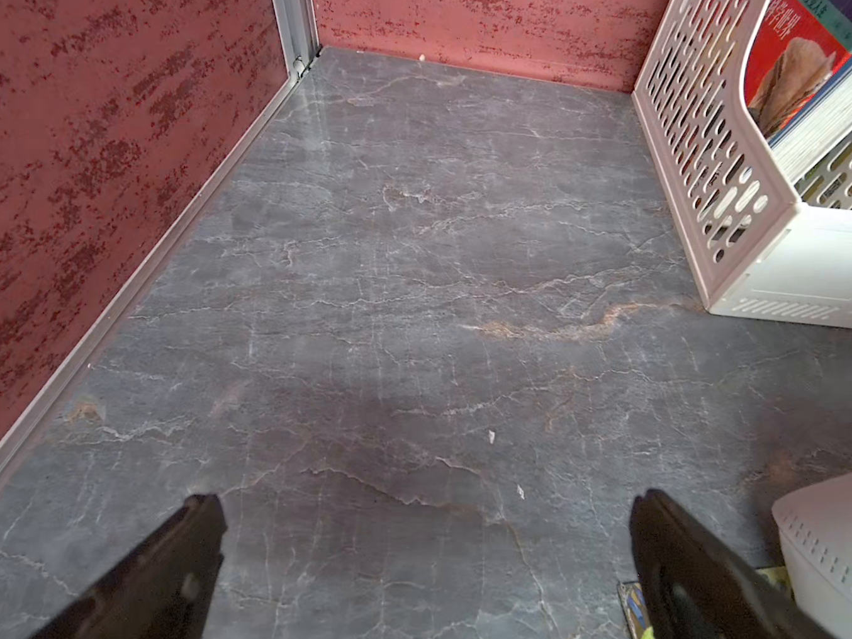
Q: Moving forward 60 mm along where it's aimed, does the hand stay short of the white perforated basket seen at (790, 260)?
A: Yes.
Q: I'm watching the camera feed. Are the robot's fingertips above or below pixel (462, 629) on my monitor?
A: Above.
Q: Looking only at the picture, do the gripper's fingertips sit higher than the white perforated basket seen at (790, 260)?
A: No.
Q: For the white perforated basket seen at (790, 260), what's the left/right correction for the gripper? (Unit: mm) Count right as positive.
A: +208
